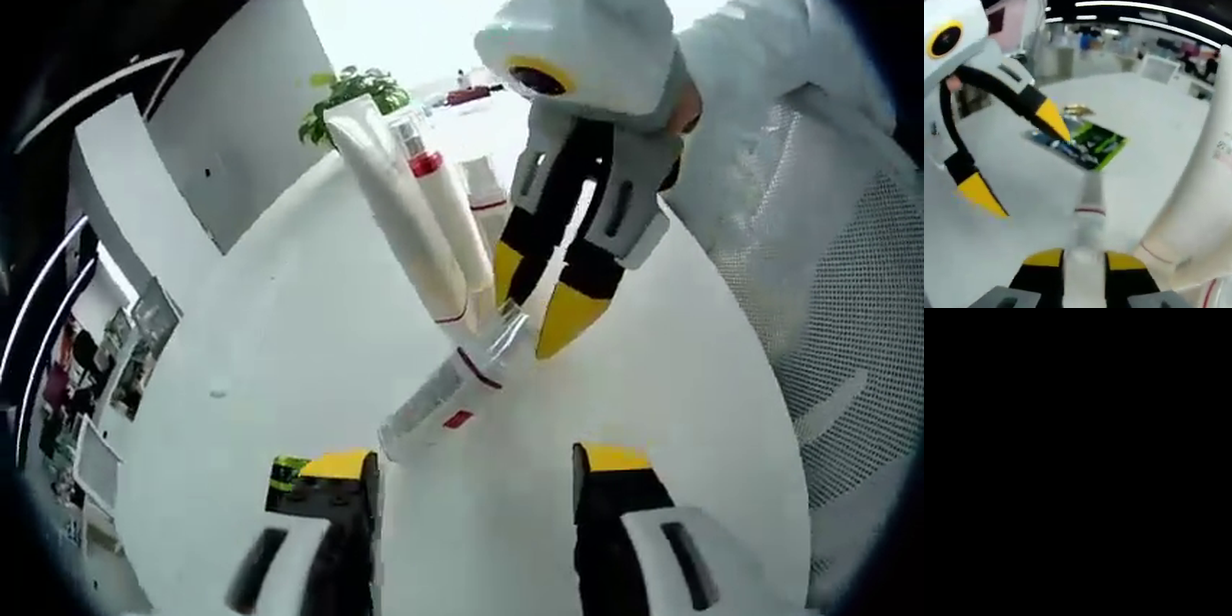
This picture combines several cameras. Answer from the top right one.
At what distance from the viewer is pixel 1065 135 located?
0.524 ft

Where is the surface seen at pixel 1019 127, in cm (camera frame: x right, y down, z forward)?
(-12.1, -5.7, 33.0)

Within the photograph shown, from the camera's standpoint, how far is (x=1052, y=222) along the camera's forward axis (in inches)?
6.88

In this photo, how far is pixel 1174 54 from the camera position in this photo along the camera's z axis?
8.537ft

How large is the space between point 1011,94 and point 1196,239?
7.04 inches

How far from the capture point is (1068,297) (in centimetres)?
11.1

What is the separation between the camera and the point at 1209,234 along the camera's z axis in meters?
0.07

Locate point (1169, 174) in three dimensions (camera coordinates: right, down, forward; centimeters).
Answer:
(15.3, 3.1, 24.7)

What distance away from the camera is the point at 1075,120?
0.35 metres

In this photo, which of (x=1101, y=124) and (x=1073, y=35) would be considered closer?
(x=1101, y=124)

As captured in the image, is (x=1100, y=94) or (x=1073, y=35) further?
(x=1073, y=35)

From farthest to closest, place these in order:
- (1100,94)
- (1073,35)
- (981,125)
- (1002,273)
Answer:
(1073,35) → (1100,94) → (981,125) → (1002,273)

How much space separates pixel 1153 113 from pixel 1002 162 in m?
0.41

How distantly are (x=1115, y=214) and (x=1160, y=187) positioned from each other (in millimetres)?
90

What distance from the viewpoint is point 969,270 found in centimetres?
11.7

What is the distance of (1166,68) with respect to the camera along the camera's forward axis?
1.40 m

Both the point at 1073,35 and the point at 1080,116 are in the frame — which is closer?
the point at 1080,116

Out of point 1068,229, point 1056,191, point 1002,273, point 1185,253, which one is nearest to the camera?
point 1185,253

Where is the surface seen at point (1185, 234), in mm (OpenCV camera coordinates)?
(70, 51, 83)

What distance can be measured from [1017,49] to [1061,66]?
9.515ft

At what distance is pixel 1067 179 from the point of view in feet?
0.74

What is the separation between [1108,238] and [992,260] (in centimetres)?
12.9

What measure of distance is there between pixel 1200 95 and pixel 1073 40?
237.6 cm
